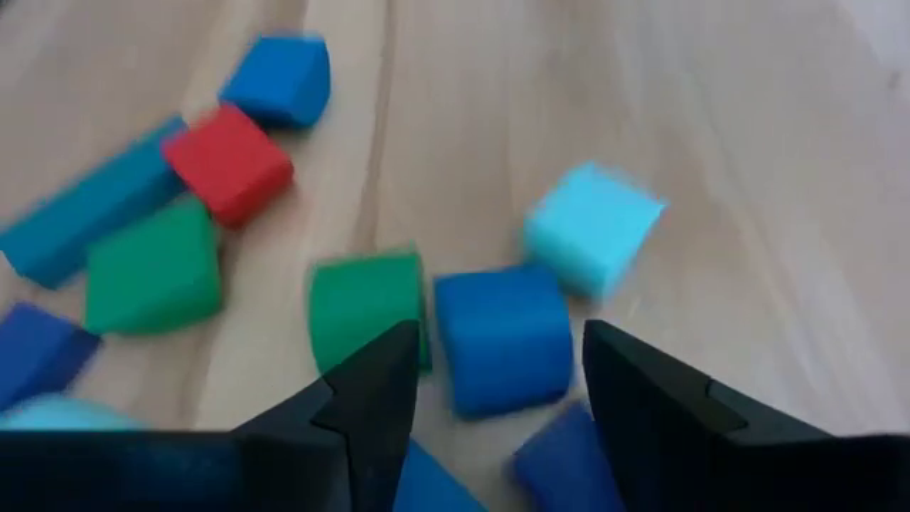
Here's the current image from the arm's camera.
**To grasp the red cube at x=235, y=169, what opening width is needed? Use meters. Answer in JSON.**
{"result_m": 0.030}

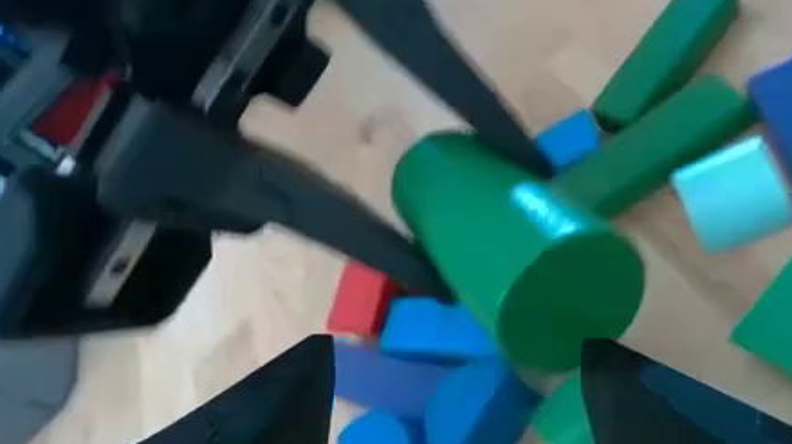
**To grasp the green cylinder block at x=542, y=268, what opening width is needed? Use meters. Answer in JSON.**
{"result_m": 0.026}

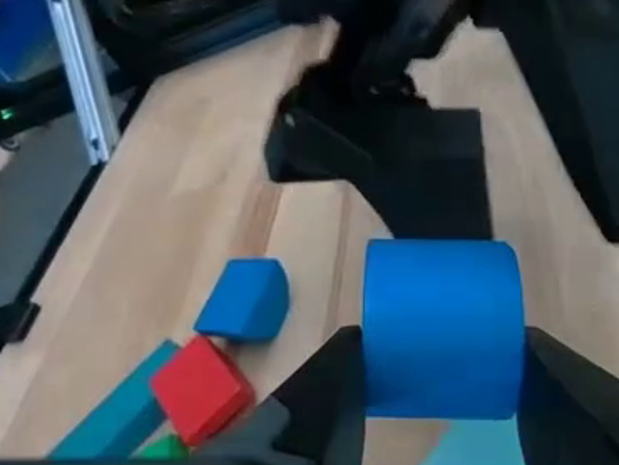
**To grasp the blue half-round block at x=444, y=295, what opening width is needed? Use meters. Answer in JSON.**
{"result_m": 0.031}

